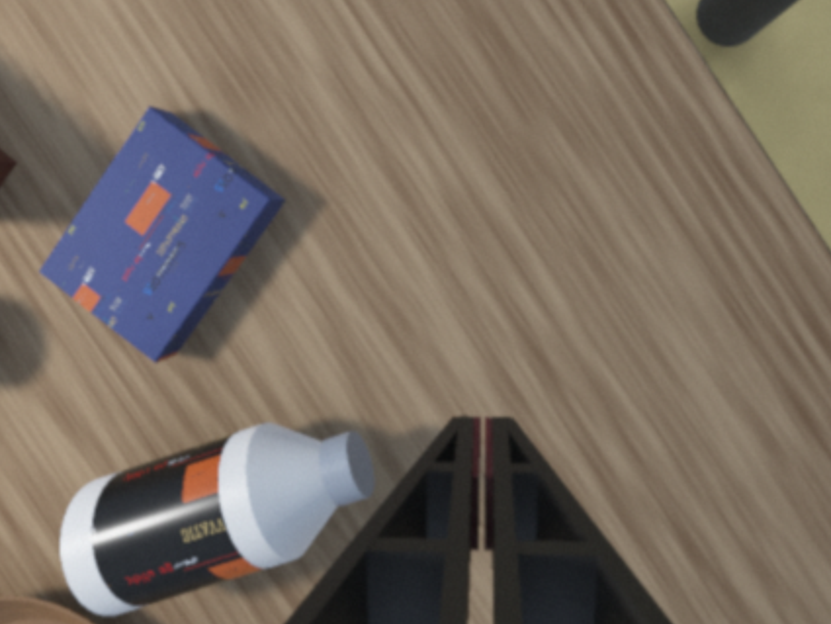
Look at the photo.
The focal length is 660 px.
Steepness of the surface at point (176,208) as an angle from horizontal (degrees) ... 0 degrees
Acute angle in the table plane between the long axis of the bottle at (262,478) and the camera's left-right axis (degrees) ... 20 degrees
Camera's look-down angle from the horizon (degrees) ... 77 degrees
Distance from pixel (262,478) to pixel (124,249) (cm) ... 12.9 centimeters
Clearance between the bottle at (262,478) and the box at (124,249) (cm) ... 4.3 centimeters
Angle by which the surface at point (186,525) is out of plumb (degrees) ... 79 degrees
